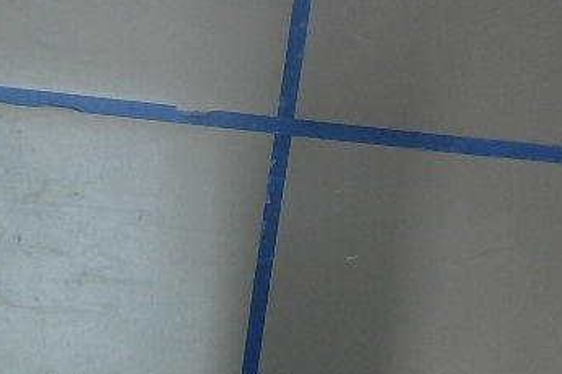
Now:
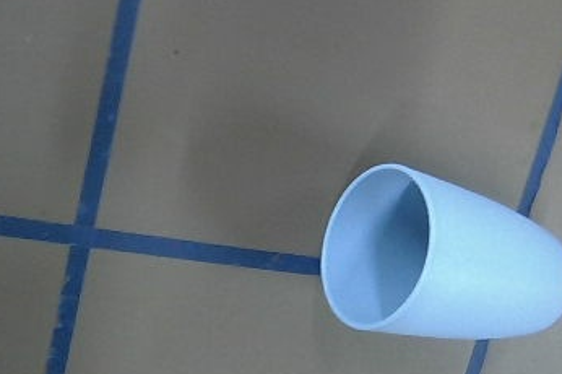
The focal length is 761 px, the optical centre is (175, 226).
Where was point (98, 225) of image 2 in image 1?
[296, 116]
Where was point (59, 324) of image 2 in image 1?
[268, 200]
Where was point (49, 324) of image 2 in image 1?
[260, 200]
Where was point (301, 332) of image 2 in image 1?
[485, 209]
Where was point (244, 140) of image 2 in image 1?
[419, 36]
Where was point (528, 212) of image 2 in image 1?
out of view
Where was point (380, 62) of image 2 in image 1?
out of view
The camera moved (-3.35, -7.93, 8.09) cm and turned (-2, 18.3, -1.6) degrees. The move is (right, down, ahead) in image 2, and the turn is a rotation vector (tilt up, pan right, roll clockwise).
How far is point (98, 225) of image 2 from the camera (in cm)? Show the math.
In image 1: (296, 116)
Lens distortion: small
With the camera's turn undone = (296, 116) rotated by (2, -18.3, 1.6) degrees = (54, 89)
Disparity in y = 89 - 225 = -136 px
Pixels from centre = 89 - 226 = -137 px
Depth = (focal length * move down - pixels from centre * move ahead) / disparity = (761 * (-7.93) - (-137) * 8.09) / (-136) = (-6034.73 - (-1108.33)) / (-136) = -4926.4 / (-136) = 36.2 cm
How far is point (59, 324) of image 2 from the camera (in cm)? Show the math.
In image 1: (268, 200)
Lens distortion: small
With the camera's turn undone = (268, 200) rotated by (2, -18.3, 1.6) degrees = (24, 172)
Disparity in y = 172 - 324 = -152 px
Pixels from centre = 172 - 226 = -54 px
Depth = (focal length * move down - pixels from centre * move ahead) / disparity = (761 * (-7.93) - (-54) * 8.09) / (-152) = (-6034.73 - (-436.86)) / (-152) = -5597.87 / (-152) = 36.8 cm
